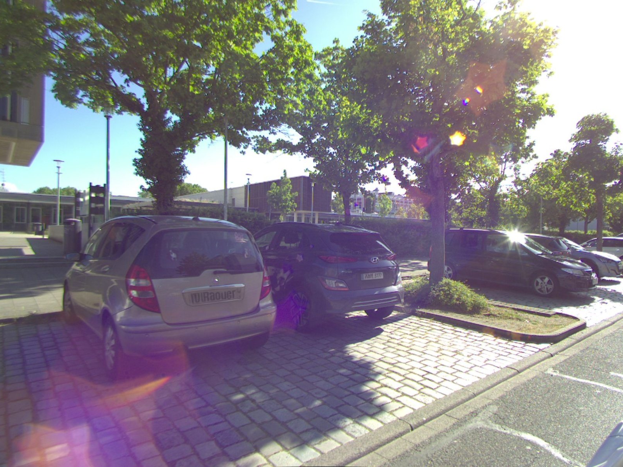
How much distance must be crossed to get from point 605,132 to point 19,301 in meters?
17.6

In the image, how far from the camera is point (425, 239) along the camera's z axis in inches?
764

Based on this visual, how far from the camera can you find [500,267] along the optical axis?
1007 cm

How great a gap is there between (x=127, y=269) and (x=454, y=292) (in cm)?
570

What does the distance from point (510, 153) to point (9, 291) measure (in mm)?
31537

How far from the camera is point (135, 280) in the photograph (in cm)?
372

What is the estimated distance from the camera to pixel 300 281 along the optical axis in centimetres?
592

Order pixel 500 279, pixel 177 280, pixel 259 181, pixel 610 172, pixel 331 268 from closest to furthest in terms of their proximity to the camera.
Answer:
pixel 177 280 < pixel 331 268 < pixel 500 279 < pixel 610 172 < pixel 259 181

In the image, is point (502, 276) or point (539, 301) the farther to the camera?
point (502, 276)

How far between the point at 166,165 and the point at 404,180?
1487 centimetres

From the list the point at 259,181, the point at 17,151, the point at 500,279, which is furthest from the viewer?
the point at 259,181

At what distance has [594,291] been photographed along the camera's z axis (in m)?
9.92

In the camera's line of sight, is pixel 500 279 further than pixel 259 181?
No

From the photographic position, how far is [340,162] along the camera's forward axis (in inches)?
686

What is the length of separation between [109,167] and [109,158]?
0.28m

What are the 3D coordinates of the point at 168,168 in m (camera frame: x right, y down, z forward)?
(-4.70, -2.06, 12.79)

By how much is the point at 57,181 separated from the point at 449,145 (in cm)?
2495

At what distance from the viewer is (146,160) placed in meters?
12.4

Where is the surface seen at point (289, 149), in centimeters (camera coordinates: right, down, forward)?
(-102, -373, 1772)

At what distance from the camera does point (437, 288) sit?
291 inches

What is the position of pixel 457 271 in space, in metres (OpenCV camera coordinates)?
(4.23, 1.04, 11.06)

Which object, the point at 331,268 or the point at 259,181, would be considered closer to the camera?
the point at 331,268

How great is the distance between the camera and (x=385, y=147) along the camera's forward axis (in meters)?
8.36
